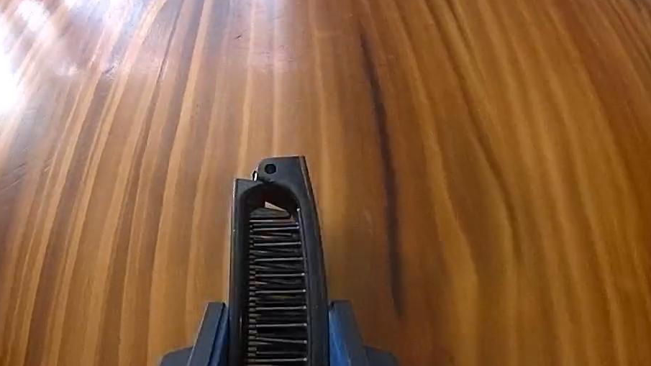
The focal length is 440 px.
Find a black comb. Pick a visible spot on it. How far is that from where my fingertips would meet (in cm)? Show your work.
Where the fingertips would meet: pixel (279, 325), depth: about 12.9 cm
Black comb: pixel (278, 300), depth: about 10.8 cm
Ahead = object depth - fingertip depth = 10.8 - 12.9 = -2.1 cm
Right of the fingertips: about -0.1 cm
Down from the fingertips: about -1.3 cm
Total distance = sqrt(ahead^2 + right^2 + down^2) = sqrt((-2.1)^2 + (-0.1)^2 + (-1.3)^2) = 2.5 cm
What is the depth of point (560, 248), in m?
0.134
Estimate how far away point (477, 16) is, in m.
0.191
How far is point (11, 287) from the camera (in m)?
0.142
